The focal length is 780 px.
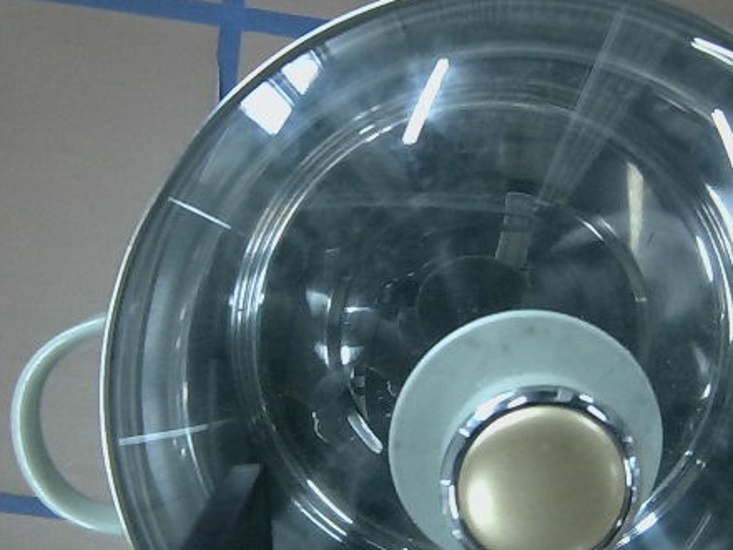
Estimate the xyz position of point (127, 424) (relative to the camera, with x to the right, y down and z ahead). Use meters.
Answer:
(-0.070, 0.044, 0.235)

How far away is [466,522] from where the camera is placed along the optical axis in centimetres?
16.9

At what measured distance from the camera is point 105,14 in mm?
353

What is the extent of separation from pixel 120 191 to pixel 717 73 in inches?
10.21

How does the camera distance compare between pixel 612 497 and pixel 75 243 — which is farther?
pixel 75 243

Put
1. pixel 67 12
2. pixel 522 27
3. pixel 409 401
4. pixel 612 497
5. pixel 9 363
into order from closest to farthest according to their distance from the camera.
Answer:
pixel 612 497
pixel 409 401
pixel 522 27
pixel 67 12
pixel 9 363

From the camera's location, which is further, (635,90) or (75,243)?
(75,243)

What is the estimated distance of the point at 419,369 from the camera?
0.193 m

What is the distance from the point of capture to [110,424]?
233 mm

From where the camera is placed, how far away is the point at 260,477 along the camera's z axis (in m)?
0.141

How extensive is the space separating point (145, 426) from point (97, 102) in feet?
0.592

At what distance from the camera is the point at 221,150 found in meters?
0.226

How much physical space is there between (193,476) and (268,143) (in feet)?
0.339

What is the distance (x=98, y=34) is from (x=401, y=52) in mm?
189

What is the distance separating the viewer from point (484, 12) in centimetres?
21.4

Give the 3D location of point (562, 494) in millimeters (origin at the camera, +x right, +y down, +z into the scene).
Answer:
(43, 48, 165)

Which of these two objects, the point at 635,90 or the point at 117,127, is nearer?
the point at 635,90

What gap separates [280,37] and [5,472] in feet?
0.793

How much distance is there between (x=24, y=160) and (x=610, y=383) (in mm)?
289

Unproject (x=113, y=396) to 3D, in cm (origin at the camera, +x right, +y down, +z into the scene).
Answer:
(-7.3, 3.5, 23.2)

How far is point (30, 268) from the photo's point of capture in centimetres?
37.1

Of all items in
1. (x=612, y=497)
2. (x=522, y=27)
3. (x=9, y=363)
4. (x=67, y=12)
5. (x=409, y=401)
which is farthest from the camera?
(x=9, y=363)

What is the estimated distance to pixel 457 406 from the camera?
0.602ft
